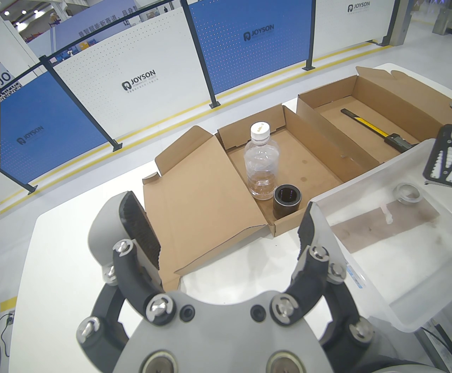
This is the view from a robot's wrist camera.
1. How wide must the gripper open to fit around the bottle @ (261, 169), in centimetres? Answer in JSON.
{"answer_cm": 6.5}
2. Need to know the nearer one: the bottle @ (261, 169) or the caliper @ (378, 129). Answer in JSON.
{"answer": "bottle"}
